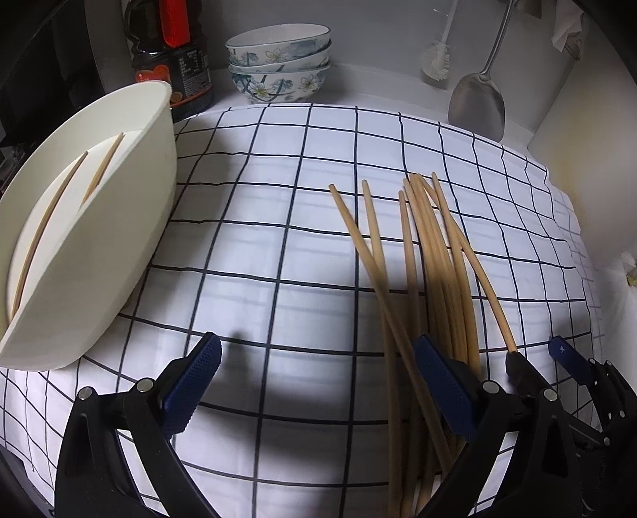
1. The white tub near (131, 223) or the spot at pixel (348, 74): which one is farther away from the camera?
The spot at pixel (348, 74).
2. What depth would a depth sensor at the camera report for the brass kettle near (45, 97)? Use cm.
I can't see the brass kettle here.
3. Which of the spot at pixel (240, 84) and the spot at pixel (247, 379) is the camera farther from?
The spot at pixel (240, 84), I'd say.
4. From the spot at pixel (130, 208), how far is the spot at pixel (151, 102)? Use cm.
Around 15.1 centimetres, point to point.
